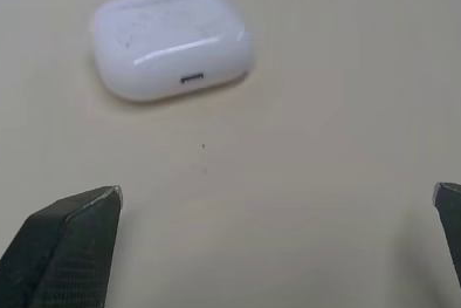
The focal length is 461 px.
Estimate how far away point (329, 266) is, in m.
0.11
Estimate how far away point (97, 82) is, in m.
0.16
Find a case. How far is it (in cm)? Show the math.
Location: (173, 42)
Edges: (95, 57), (245, 30)
Size in the image = √((245 − 95)² + (57 − 30)²) = 152 px
Physical size ≈ 4.8 cm
Depth = focal length × physical size / size in the image = 461 × 4.8 / 152 = 14.6 cm
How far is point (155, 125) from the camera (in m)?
0.14
